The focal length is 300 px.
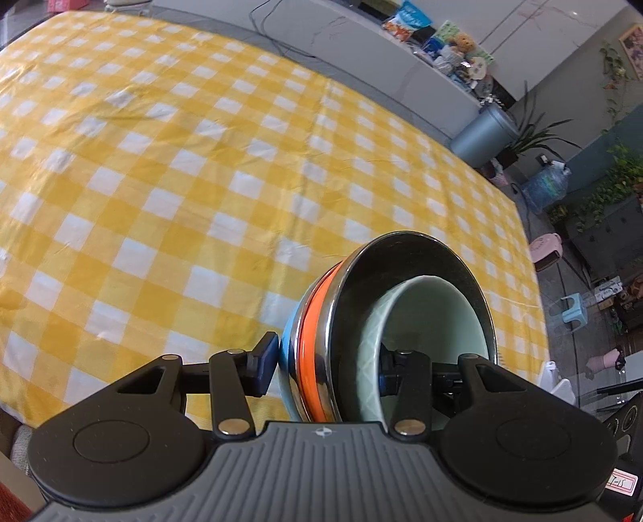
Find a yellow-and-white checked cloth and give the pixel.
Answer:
(168, 169)

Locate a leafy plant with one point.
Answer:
(534,136)

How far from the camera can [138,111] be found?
247 mm

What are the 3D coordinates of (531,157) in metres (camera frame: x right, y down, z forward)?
(1.629, -0.866, 1.807)

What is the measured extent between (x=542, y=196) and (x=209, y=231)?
246.6 cm

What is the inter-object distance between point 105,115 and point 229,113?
0.147 m

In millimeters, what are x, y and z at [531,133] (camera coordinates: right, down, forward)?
(1391, -895, 1486)

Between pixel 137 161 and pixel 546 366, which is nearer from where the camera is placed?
pixel 137 161

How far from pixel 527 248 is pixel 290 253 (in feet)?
1.866

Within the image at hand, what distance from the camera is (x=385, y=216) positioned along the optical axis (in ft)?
1.138

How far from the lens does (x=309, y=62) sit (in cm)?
127.1

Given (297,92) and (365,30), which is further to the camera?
(365,30)

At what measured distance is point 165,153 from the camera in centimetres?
24.4

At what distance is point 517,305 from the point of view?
0.428m

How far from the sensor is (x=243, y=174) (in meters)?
0.277

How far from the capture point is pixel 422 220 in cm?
38.2

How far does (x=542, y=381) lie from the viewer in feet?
1.244

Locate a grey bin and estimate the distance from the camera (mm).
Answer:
(484, 134), 1358 mm

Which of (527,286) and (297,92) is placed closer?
(297,92)

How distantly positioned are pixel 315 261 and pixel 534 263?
165.3 centimetres
